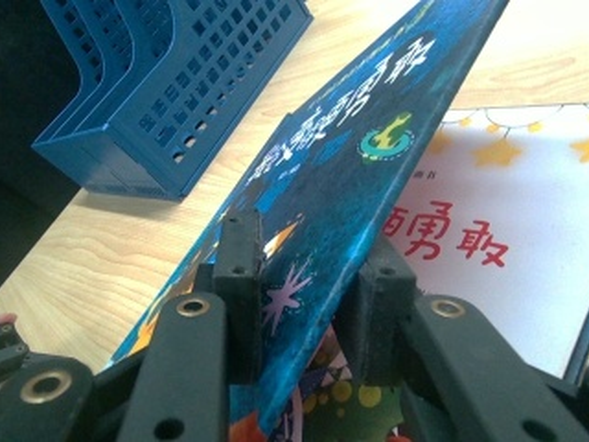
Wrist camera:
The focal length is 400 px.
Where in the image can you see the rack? (177,83)
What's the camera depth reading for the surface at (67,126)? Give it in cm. 44.0 centimeters
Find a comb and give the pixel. I don't see any comb in this image.
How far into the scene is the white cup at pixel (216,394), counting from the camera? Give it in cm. I can't find the white cup in this picture.
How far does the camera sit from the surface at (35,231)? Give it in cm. 109.3 centimeters
